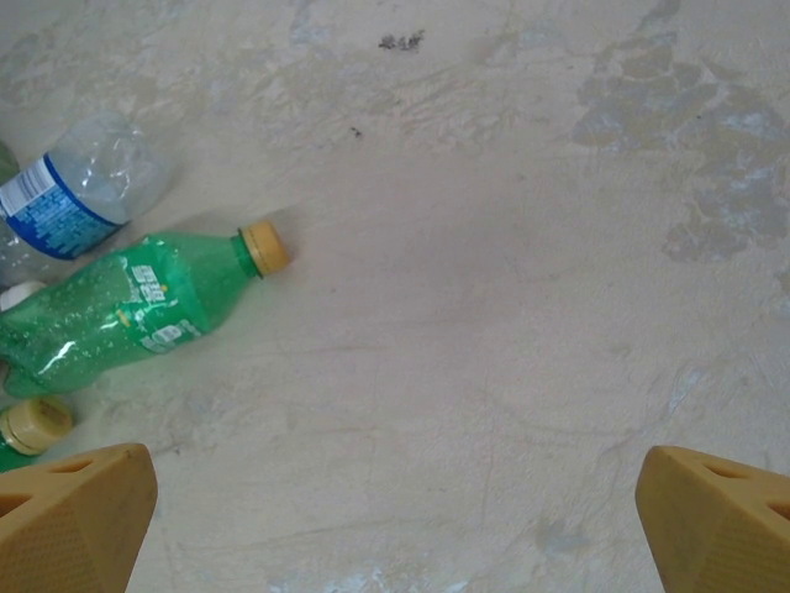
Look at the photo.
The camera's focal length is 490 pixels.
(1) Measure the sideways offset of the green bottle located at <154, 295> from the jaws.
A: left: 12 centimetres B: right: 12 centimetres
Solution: A: left: 12 centimetres
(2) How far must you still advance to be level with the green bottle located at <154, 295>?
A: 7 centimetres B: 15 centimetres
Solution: B: 15 centimetres
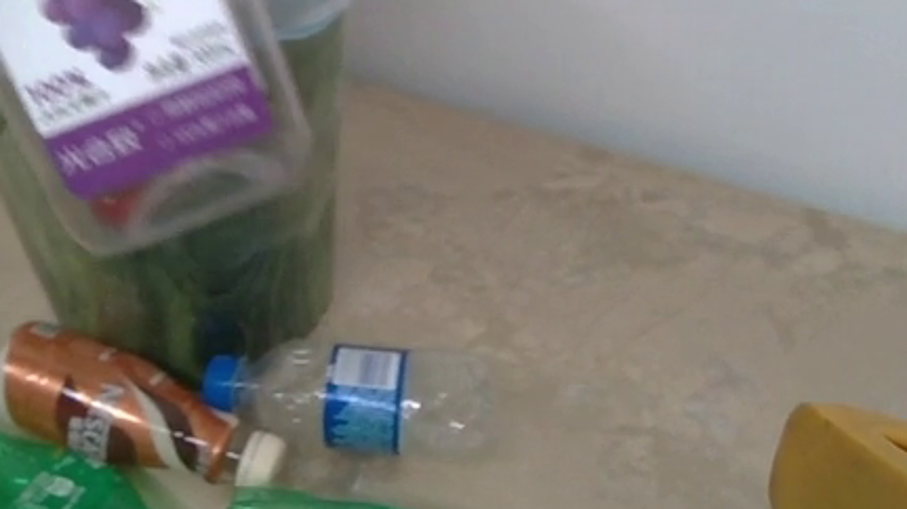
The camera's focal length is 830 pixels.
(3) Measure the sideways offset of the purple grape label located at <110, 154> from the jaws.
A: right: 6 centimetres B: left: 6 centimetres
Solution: B: left: 6 centimetres
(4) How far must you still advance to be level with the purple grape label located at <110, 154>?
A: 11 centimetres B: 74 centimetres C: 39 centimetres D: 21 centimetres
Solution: A: 11 centimetres
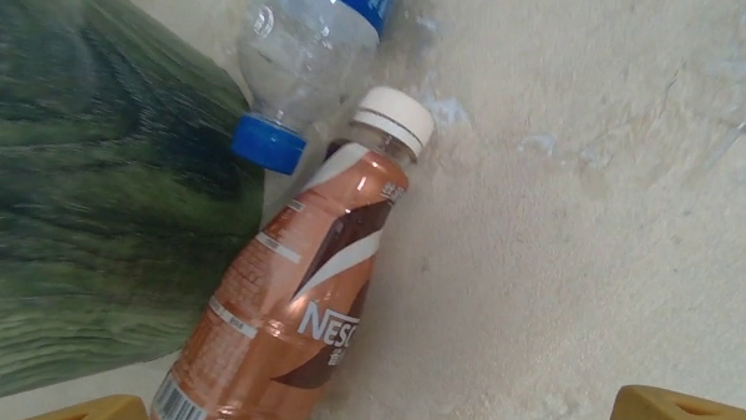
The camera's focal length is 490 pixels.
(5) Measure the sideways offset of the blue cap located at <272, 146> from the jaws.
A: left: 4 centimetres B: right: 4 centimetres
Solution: A: left: 4 centimetres
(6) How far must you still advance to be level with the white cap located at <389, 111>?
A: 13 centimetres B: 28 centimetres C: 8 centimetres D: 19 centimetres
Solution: A: 13 centimetres
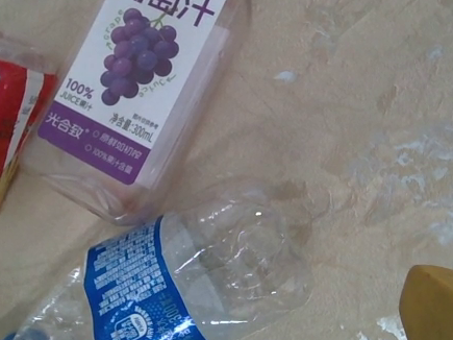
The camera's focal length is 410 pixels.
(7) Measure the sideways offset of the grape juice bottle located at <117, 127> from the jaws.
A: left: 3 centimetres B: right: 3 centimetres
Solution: A: left: 3 centimetres
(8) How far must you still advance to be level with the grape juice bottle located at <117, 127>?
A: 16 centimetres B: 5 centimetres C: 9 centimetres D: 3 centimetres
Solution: C: 9 centimetres
